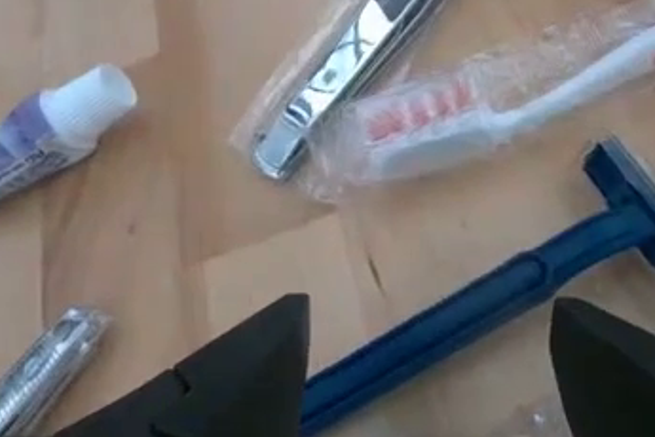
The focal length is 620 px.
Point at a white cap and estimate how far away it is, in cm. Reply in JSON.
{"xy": [92, 101], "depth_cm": 17.7}
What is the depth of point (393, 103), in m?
0.15
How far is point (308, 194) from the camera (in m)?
0.16
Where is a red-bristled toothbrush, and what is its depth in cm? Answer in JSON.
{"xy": [424, 130], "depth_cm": 14.7}
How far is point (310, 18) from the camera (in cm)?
18.7
